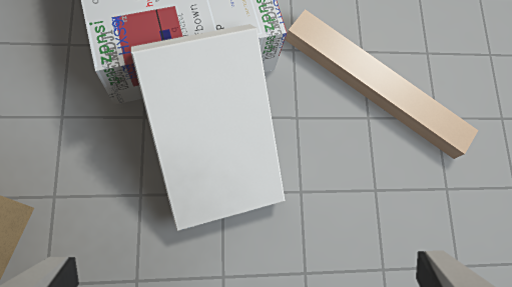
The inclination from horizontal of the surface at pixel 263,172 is 35 degrees.
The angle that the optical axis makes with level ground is 75 degrees.
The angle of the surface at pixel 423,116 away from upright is 89 degrees.
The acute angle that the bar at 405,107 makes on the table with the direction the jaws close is 36 degrees.
